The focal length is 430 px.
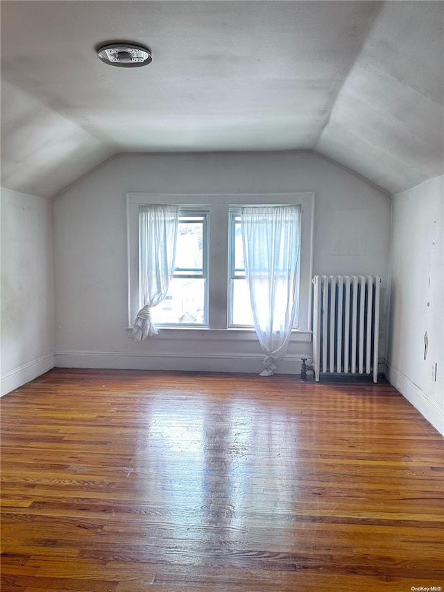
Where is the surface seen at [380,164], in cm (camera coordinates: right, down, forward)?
(151, -126, 408)

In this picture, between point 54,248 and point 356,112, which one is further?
point 54,248

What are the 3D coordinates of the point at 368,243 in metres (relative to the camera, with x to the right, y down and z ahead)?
(1.67, -0.59, 4.90)

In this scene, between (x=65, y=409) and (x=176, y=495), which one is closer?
(x=176, y=495)

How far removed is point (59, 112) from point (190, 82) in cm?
126

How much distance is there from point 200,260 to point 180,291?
1.50 ft

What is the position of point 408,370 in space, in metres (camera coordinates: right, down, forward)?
(1.84, 0.74, 4.23)

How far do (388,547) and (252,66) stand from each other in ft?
9.00

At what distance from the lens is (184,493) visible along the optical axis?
8.28 feet

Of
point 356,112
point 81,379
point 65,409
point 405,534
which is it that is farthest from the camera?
point 81,379

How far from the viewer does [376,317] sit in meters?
4.66

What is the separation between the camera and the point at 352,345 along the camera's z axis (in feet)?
15.5

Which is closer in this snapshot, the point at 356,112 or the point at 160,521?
the point at 160,521

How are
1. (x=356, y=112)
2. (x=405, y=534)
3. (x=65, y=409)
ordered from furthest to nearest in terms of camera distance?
(x=65, y=409), (x=356, y=112), (x=405, y=534)

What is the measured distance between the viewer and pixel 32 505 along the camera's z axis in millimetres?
2404

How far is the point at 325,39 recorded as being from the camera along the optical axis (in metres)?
2.29

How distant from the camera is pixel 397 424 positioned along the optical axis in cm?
361

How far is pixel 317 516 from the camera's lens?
2312 mm

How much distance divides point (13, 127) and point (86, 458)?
2.52 m

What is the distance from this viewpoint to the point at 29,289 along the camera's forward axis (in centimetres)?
467

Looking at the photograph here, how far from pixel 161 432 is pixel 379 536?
1.77 m

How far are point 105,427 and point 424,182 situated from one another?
3.49 meters

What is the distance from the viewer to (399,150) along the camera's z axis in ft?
11.6
